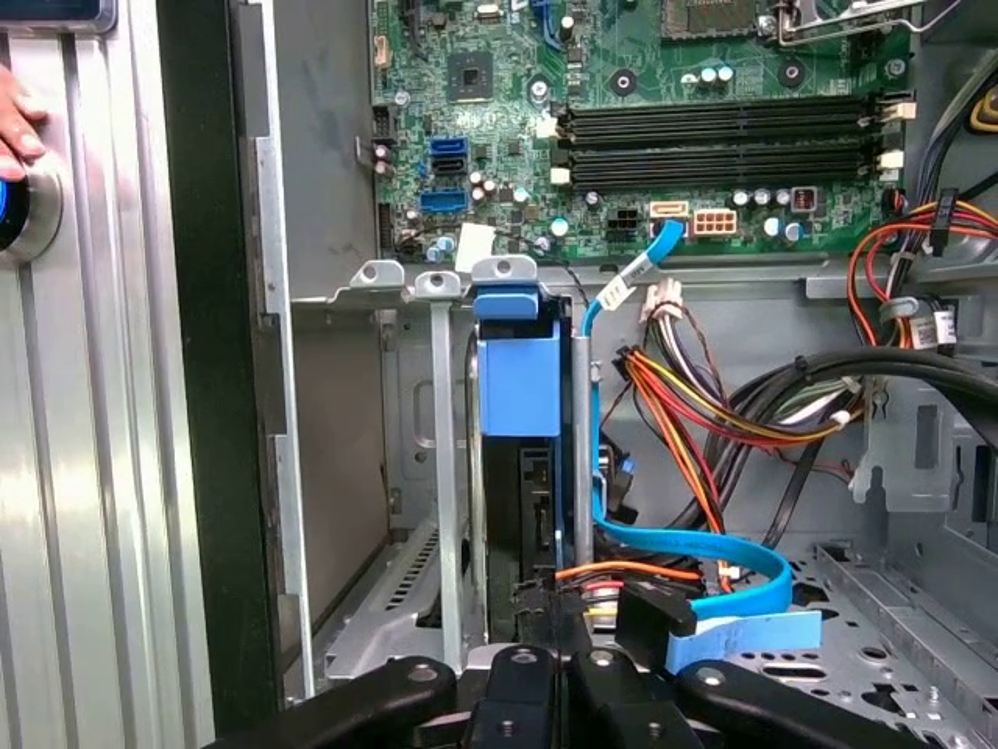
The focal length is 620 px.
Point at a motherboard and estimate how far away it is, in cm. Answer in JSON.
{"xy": [569, 125], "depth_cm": 28.0}
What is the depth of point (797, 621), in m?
0.128
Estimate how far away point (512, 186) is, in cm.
29.5
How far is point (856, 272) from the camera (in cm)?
28.4
